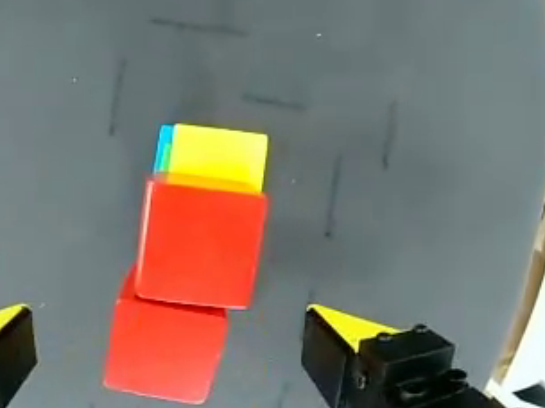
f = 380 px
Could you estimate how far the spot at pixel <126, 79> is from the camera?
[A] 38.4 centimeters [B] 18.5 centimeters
B
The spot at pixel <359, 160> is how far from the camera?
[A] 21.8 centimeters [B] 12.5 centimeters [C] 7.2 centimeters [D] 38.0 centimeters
A
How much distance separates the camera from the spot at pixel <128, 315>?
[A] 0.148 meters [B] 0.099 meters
B
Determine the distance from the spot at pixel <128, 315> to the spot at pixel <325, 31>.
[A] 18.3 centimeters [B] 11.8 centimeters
A
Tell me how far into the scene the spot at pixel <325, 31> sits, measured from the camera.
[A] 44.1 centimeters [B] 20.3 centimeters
B
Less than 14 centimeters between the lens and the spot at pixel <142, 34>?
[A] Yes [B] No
B
